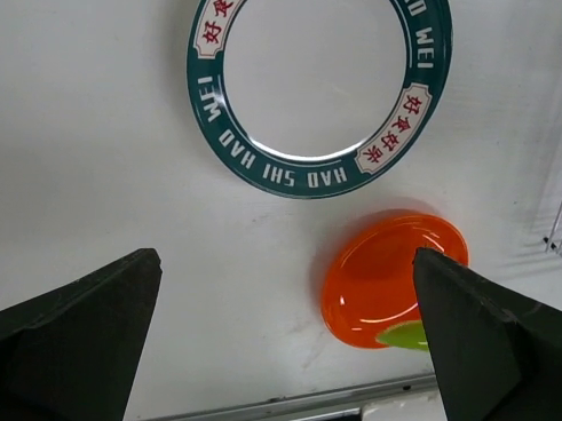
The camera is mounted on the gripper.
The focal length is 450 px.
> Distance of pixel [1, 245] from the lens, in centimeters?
32.1 cm or so.
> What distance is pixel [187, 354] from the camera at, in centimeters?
I'd estimate 40.7 cm.
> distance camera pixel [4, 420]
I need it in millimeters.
It's 74 mm away.
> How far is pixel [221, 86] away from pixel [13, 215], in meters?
approx 0.169 m
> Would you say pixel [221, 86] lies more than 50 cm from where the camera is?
No
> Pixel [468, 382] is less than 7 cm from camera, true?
No
